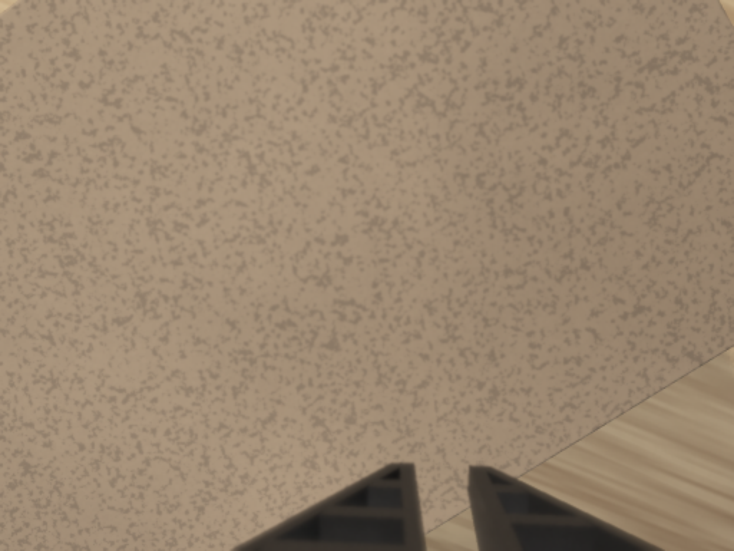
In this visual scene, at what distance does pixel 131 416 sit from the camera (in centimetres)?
13.8

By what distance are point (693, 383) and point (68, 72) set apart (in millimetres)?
214

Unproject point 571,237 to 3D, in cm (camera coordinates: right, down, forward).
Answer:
(4.0, -0.8, 13.2)

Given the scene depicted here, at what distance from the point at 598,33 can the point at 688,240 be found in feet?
0.144

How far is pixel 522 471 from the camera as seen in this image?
0.461 ft

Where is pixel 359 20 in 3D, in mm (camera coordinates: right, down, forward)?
(-1, -48, 125)

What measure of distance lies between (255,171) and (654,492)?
0.629 ft

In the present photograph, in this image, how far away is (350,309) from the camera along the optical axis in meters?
0.135

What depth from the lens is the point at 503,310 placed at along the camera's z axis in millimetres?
135

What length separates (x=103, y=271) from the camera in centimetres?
13.3

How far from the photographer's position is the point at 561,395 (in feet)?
0.452

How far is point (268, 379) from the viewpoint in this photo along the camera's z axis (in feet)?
0.450

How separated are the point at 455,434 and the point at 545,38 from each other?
8.0 centimetres

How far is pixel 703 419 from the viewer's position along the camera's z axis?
0.234 meters

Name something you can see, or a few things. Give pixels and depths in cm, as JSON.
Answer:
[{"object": "box", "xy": [341, 248], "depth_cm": 13.2}]
